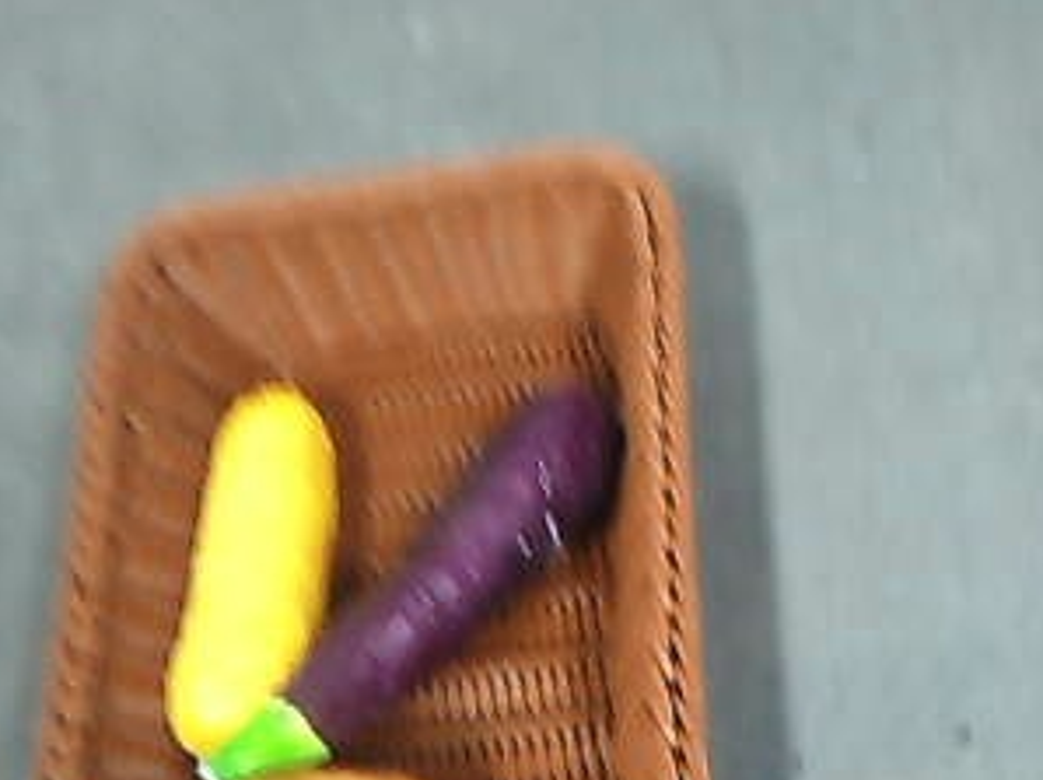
If a gripper can open just wide enough to grasp the yellow corn cob, can it open wide enough to grasp the basket at (421,302)?
A) no
B) yes
A)
If a label said the yellow corn cob is longer than the basket at (421,302), would the label be inaccurate?
A) yes
B) no
A)
If you scanned the image starting at its right edge, which would you reach last, the eggplant or the yellow corn cob?
A) the eggplant
B) the yellow corn cob
B)
To put a marker next to the eggplant on the side farthest from the yellow corn cob, should it go on the left or right of the eggplant in the photo?
A) left
B) right
B)
